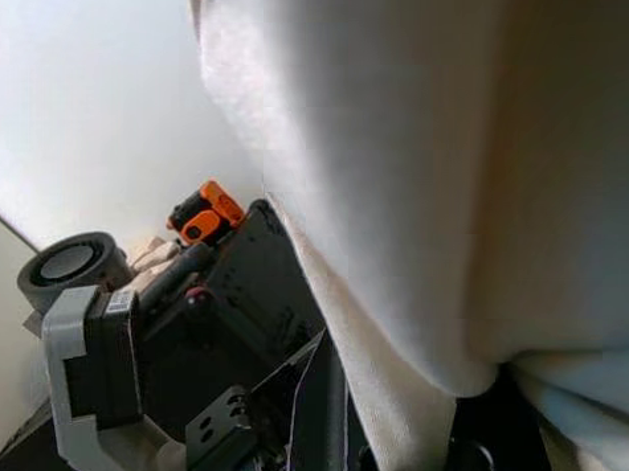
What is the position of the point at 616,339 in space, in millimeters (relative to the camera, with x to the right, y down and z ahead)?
(34, 12, 60)

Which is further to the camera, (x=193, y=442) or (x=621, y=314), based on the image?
(x=193, y=442)

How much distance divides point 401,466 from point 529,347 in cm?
2.2

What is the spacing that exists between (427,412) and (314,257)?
2.3 centimetres

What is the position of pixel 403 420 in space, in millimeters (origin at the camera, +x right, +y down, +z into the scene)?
(11, 22, 65)

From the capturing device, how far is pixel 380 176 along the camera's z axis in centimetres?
5.5

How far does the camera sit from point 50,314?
0.542 feet

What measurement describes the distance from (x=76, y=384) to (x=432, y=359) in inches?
5.13

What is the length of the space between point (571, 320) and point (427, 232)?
2.0cm

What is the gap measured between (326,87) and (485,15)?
17 millimetres

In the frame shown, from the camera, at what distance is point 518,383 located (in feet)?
0.23

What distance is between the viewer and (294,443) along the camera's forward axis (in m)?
0.07

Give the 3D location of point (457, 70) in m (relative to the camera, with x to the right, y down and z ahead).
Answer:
(0.014, -0.016, 0.050)

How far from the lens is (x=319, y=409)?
0.236 feet

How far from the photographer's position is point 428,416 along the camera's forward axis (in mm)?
65

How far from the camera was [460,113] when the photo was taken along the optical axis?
0.170 ft

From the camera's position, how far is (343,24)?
1.98 inches

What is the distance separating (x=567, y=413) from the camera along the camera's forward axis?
0.221ft

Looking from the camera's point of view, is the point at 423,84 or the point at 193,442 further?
the point at 193,442

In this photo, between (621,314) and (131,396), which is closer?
(621,314)

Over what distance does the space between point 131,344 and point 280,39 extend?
126 mm
